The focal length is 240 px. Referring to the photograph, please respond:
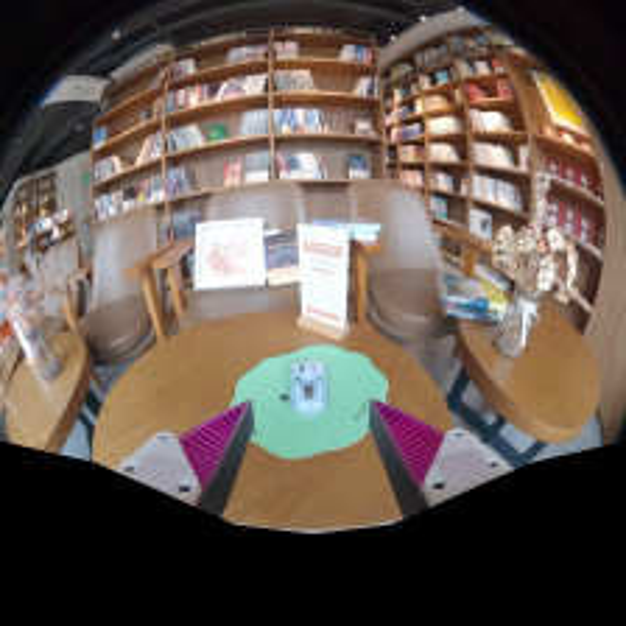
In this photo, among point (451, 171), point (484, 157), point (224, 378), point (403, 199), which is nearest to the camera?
point (224, 378)

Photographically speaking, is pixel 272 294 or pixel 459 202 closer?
pixel 272 294

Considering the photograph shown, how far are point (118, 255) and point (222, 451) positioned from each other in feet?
4.162

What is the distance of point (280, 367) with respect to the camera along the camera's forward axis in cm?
42.0

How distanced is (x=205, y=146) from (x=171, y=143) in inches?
12.28

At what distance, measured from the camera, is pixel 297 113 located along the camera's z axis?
1.361 metres

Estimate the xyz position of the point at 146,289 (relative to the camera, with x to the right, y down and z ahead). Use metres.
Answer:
(-0.604, -0.083, 0.734)

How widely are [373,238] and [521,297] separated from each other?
50.0 cm

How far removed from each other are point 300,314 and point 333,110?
80.07 inches

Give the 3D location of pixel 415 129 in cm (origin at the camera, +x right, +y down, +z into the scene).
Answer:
(136.6, -244.8, 236.4)

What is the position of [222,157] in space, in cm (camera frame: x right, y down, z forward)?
(-78.3, -132.5, 168.5)

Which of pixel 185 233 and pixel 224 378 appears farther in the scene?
pixel 185 233

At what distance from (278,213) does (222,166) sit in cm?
127.3

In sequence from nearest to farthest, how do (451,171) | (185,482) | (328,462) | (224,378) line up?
1. (185,482)
2. (328,462)
3. (224,378)
4. (451,171)

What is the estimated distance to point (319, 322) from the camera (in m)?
0.511

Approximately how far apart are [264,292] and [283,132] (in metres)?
1.373

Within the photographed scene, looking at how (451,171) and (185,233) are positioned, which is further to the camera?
(451,171)

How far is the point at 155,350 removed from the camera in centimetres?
45.1

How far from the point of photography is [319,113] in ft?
4.512

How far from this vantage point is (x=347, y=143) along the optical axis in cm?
176.3

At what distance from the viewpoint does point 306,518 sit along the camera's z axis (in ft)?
0.652

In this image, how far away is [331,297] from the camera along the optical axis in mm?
469

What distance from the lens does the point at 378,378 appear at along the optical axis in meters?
0.391
